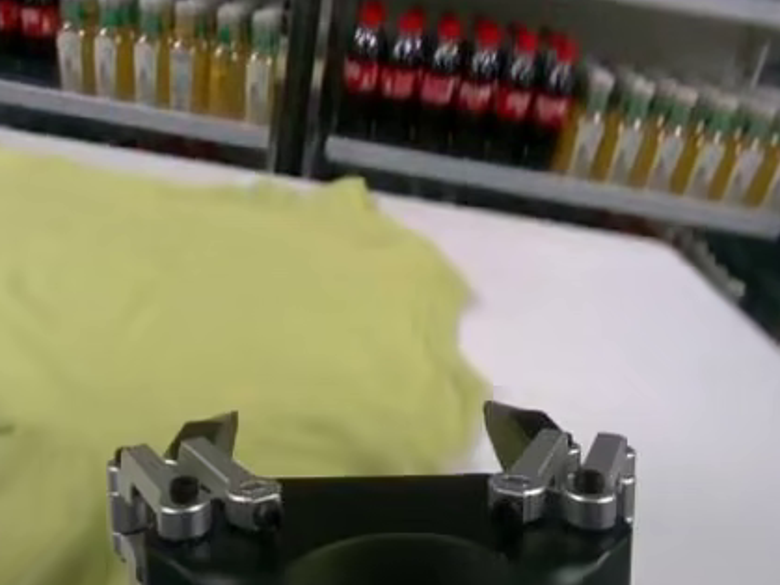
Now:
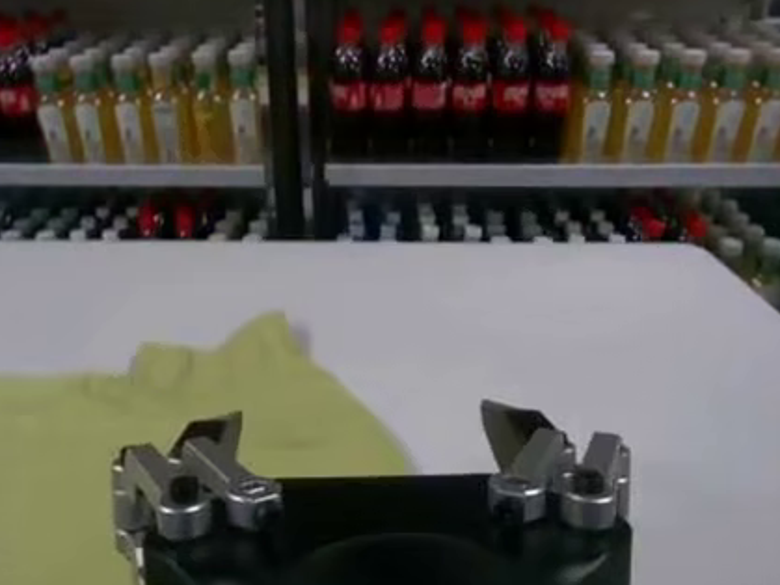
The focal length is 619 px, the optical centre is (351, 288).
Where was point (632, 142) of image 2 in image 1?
[618, 166]
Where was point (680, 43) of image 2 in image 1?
[675, 80]
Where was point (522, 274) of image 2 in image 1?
[501, 239]
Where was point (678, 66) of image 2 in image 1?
[671, 101]
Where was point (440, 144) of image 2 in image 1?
[439, 138]
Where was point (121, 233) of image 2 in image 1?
hidden
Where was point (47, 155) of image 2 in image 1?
[58, 81]
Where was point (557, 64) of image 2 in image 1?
[560, 81]
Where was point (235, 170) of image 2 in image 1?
[241, 128]
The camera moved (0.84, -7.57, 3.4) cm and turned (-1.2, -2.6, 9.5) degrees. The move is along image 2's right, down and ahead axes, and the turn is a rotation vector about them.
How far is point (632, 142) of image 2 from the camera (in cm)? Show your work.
Same point in image 1: (618, 166)
Lens distortion: small
With the camera's turn undone = (618, 166) rotated by (1.2, 2.6, -9.5) degrees = (628, 104)
Shift in y = 104 − 142 = -38 px
Pixels from centre = 104 − 288 = -184 px
Depth = (focal length × move down − pixels from centre × move ahead) / shift = (619 × (-7.57) − (-184) × 3.4) / (-38) = (-4685.83 − (-625.6)) / (-38) = -4060.23 / (-38) = 106.8 cm
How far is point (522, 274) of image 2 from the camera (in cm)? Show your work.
Same point in image 1: (501, 239)
Lens distortion: small
With the camera's turn undone = (501, 239) rotated by (1.2, 2.6, -9.5) degrees = (520, 199)
Shift in y = 199 − 274 = -75 px
Pixels from centre = 199 − 288 = -89 px
Depth = (focal length × move down − pixels from centre × move ahead) / shift = (619 × (-7.57) − (-89) × 3.4) / (-75) = (-4685.83 − (-302.6)) / (-75) = -4383.23 / (-75) = 58.4 cm
